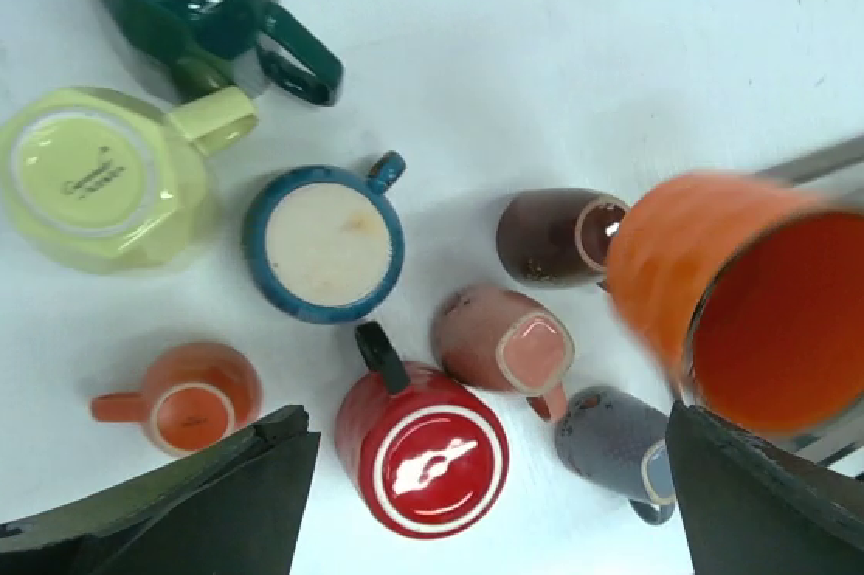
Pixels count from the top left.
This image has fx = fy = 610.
Input: Does moving the orange mug @ (765,290) a short way to the left in the image take it farther from the yellow-green mug @ (103,174)?
[1] no
[2] yes
Output: 1
Input: If this image were displayed mirrored, would the dark teal mug @ (210,22) show up on the right or left half?
[1] left
[2] right
Output: 2
Input: If the dark teal mug @ (210,22) were pushed farther away from the gripper in the camera view, which side of the gripper would it end up on, right or left?
[1] left
[2] right
Output: 1
Input: Placing a thin print of this photo face down on a lightbox and looking down through the paper, which side would the yellow-green mug @ (103,174) appear on: left or right?
[1] left
[2] right
Output: 2
Input: After mirroring the image left-to-right, on which side of the gripper, left or right, would the orange mug @ (765,290) sit?
[1] right
[2] left
Output: 2
